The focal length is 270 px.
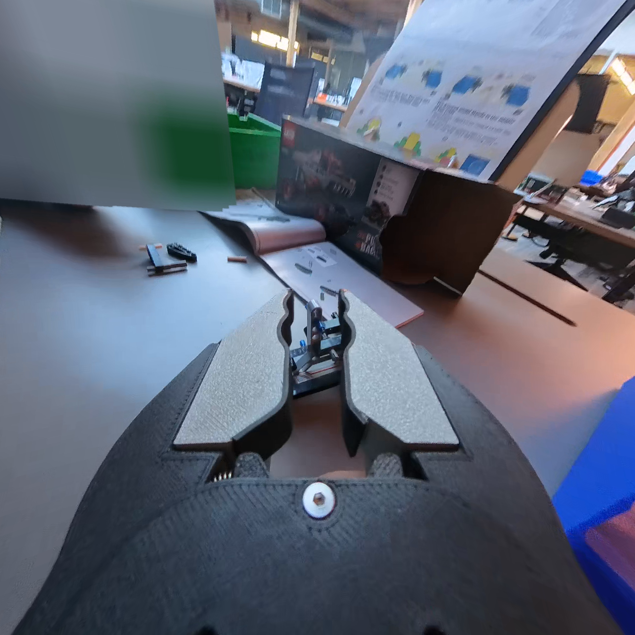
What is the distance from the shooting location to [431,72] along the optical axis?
0.43m

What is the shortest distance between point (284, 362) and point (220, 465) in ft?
0.11

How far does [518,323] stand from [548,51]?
0.36 metres

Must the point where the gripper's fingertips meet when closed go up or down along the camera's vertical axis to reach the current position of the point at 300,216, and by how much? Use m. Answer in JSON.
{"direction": "up", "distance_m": 0.160}

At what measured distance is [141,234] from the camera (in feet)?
1.14

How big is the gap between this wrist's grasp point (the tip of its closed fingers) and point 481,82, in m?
0.47

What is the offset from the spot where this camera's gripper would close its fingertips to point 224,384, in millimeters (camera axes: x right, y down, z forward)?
(-27, 34, -74)

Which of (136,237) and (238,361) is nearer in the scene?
(238,361)

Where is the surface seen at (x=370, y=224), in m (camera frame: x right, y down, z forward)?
(0.073, -0.128, 0.364)

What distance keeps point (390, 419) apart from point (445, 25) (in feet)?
2.11

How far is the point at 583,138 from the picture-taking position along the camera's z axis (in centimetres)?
115.2

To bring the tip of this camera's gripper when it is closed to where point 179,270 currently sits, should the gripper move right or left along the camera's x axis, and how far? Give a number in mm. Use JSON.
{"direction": "left", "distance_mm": 159}

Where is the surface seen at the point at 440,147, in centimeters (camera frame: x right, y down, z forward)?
(19.2, -26.5, 41.5)

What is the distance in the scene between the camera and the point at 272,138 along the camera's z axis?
0.51 metres

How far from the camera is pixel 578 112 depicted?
111.5cm

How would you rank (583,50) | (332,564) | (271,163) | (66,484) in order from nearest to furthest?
(332,564), (66,484), (583,50), (271,163)

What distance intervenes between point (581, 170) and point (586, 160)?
42 mm

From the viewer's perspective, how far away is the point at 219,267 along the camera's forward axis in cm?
32.5

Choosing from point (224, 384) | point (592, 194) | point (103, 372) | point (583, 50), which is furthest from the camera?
point (592, 194)

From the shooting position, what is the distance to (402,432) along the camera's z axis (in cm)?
6.6

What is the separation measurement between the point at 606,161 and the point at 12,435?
21.161ft

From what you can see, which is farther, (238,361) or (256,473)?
(238,361)

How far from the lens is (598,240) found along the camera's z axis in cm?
123.6

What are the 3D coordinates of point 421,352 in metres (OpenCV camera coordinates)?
(0.036, 0.012, 0.092)

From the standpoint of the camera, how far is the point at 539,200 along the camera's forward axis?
135.9 cm

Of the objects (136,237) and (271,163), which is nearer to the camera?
(136,237)

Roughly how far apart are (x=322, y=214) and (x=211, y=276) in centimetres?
20.9
